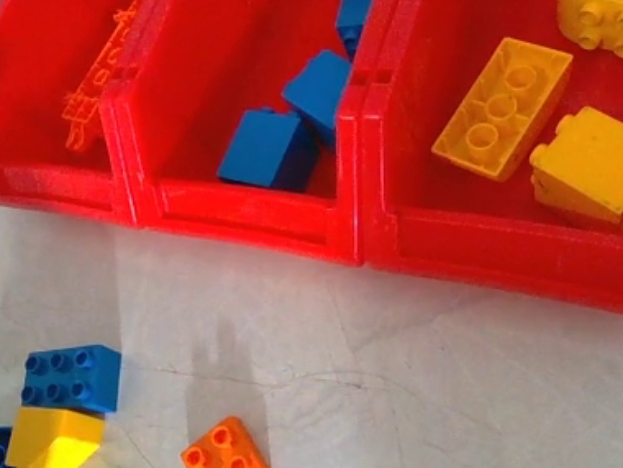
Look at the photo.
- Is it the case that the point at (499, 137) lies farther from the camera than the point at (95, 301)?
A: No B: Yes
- A
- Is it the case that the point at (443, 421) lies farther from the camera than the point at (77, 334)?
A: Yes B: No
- B
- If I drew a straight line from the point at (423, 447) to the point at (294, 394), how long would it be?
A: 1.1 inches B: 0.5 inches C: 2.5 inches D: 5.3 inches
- C
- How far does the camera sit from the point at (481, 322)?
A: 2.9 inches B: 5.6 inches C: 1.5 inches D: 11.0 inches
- D
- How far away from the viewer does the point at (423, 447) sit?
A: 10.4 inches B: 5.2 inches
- A
